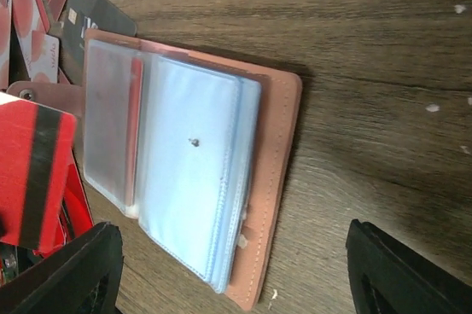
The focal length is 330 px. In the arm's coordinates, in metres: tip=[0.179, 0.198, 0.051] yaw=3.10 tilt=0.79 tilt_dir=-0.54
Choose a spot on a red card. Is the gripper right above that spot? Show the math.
Red card: pixel (14, 141)
Where the gripper would land: (306, 205)
Gap right in the picture ≈ -0.110 m
Gap up in the picture ≈ 0.021 m
Picture right, in the arm's axes = (cos(yaw), sin(yaw)) = (cos(3.10), sin(3.10)) = (-0.999, 0.042)
Picture up, in the arm's axes = (-sin(yaw), cos(yaw)) = (-0.042, -0.999)
Move = gap right × picture right + gap up × picture up = -0.110 × (-0.999, 0.042) + 0.021 × (-0.042, -0.999) = (0.109, -0.026) m
Goal = tip + move = (0.179, 0.198) + (0.109, -0.026) = (0.288, 0.172) m
Distance to move = √(0.109² + (-0.026)²) = 0.112 m
Lined up (within 0.02 m)? 0.112 ≥ 0.02, so no
